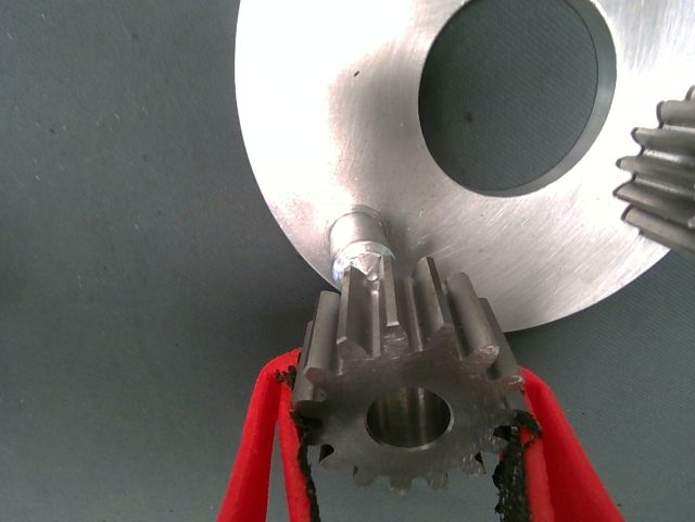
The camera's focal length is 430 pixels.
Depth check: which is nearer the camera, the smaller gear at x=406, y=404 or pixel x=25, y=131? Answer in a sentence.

For the smaller gear at x=406, y=404 versus pixel x=25, y=131, closer to the camera is the smaller gear at x=406, y=404.

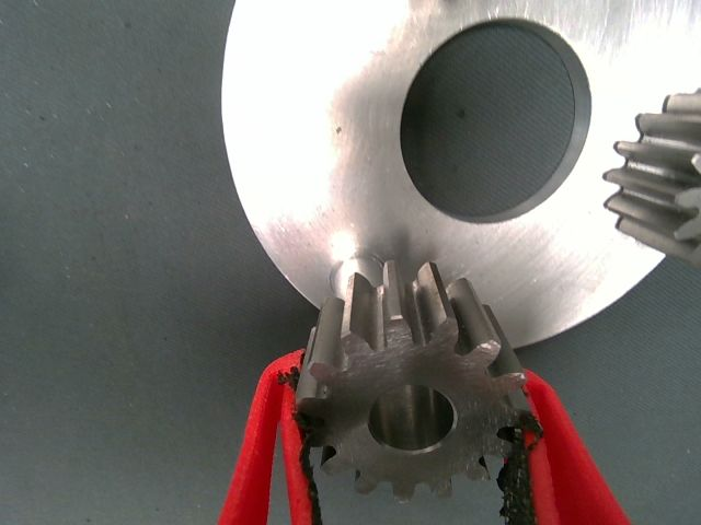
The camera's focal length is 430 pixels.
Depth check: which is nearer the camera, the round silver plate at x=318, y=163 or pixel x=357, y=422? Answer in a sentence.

For the round silver plate at x=318, y=163 versus pixel x=357, y=422, closer to the camera is pixel x=357, y=422.

